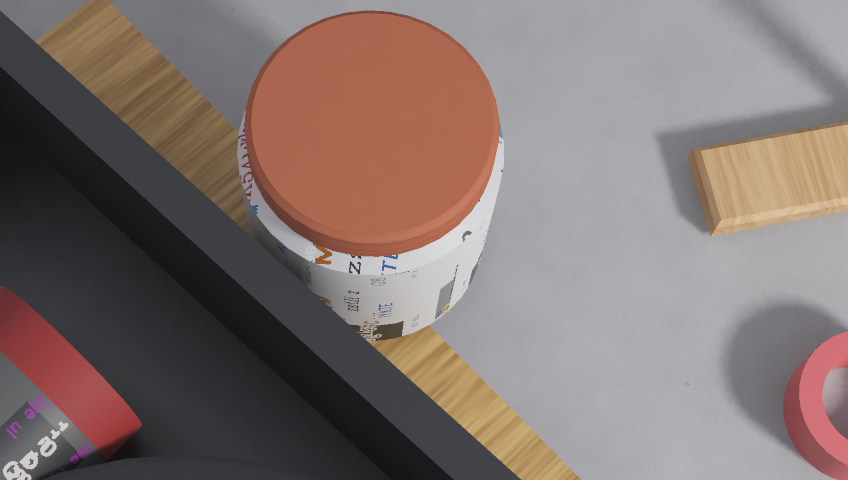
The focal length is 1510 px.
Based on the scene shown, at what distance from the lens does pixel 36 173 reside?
51.6 cm

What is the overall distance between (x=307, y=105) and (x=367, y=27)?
0.030 metres

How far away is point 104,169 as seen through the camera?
1.478 ft

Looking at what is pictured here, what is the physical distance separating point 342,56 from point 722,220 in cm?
15.5

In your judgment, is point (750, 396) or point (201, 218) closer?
point (201, 218)

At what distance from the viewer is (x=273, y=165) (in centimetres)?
42.2

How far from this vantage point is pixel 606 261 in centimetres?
51.9

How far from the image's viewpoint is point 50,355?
43.3 centimetres

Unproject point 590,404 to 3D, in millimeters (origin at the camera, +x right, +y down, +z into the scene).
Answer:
(55, 55, 502)

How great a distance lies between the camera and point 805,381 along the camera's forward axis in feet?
1.603

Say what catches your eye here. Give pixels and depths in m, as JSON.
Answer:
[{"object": "jar", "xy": [373, 167], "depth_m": 0.424}]

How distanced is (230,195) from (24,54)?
0.095 meters

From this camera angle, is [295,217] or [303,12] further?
[303,12]

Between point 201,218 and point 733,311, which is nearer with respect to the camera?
point 201,218

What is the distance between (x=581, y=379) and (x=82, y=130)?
7.18 inches

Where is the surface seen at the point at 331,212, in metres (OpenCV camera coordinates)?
(-0.026, -0.008, 0.419)

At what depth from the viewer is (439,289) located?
18.44 inches

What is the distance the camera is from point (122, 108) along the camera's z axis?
52.9 cm
